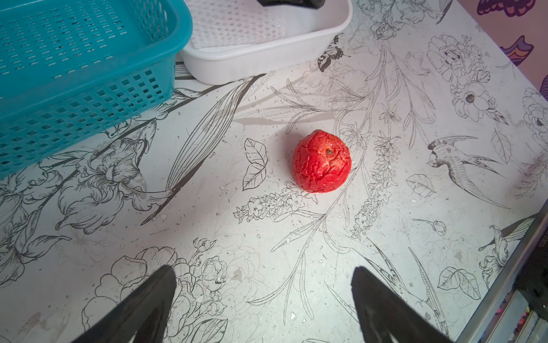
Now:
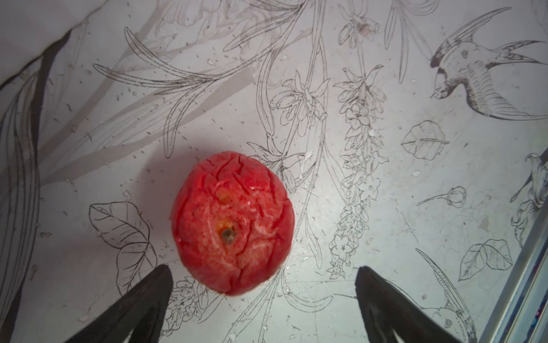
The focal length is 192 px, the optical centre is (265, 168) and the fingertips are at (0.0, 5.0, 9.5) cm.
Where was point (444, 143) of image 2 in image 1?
[432, 191]
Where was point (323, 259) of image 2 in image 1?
[350, 222]
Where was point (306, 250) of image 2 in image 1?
[341, 212]
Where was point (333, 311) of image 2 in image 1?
[349, 259]
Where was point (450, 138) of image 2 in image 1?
[437, 190]
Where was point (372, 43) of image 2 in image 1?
[396, 125]
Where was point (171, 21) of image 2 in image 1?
[306, 82]
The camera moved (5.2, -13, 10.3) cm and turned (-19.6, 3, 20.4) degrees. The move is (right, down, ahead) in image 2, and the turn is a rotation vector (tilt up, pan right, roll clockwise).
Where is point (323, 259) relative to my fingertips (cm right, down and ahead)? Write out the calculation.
In image 1: (350, 222)
Lens distortion: small
With the camera's turn undone = (350, 222) rotated by (19.6, -3, -20.4) degrees = (339, 126)
Parallax in y = 126 - 259 = -133 px
Pixels from centre = 126 - 168 = -42 px
Depth = (focal length × move down - pixels from centre × move ahead) / parallax = (192 × (-13) - (-42) × 10.3) / (-133) = (-2496 - (-432.6)) / (-133) = -2063.4 / (-133) = 15.5 cm
Right of the camera ≈ 4.8 cm
Down from the camera ≈ 6.9 cm
From the fingertips = (right, down, depth) - fingertips = (4.8, 6.9, 15.5) - (0.0, 5.0, 9.5) = (4.8, 1.9, 6.0) cm
Between the fingers? no
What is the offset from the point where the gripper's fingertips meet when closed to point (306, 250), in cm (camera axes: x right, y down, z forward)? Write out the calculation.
In image 1: (341, 212)
Lens distortion: small
With the camera's turn undone = (341, 212) rotated by (19.6, -3, -20.4) degrees = (329, 120)
Parallax in y = 120 - 250 = -130 px
Pixels from centre = 120 - 168 = -48 px
Depth = (focal length × move down - pixels from centre × move ahead) / parallax = (192 × (-13) - (-48) × 10.3) / (-130) = (-2496 - (-494.4)) / (-130) = -2001.6 / (-130) = 15.4 cm
Right of the camera ≈ 3.4 cm
Down from the camera ≈ 6.2 cm
From the fingertips = (right, down, depth) - fingertips = (3.4, 6.2, 15.4) - (0.0, 5.0, 9.5) = (3.4, 1.2, 5.9) cm
Between the fingers? no
